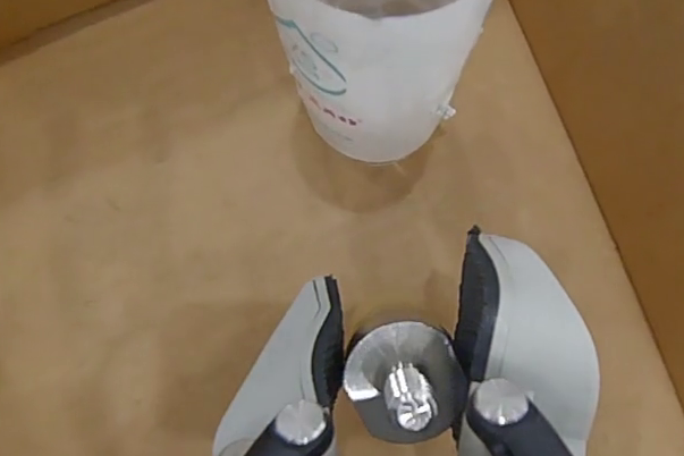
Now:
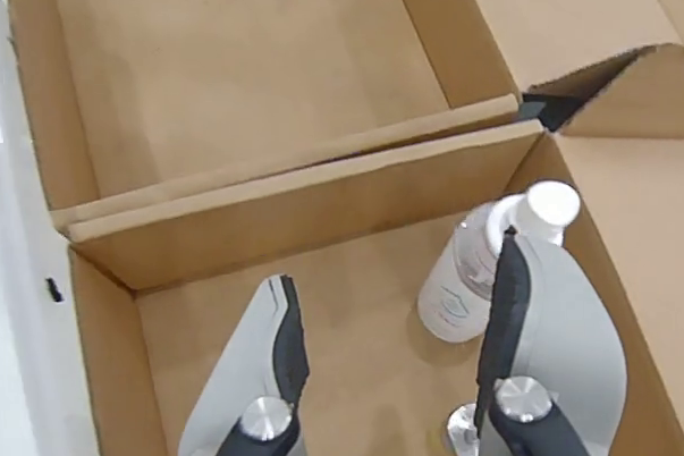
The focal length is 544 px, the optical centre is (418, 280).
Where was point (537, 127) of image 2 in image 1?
out of view
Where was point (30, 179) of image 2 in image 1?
out of view
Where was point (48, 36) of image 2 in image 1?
out of view
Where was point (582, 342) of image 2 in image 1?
moved
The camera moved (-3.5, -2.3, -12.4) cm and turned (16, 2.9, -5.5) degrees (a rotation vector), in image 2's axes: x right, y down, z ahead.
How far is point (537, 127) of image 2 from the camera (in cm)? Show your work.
Match in image 1: out of view, so can't triangulate
Depth by eye ≈ 24.9 cm
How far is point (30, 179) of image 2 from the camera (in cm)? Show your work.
Match in image 1: out of view, so can't triangulate
Depth by eye ≈ 19.8 cm
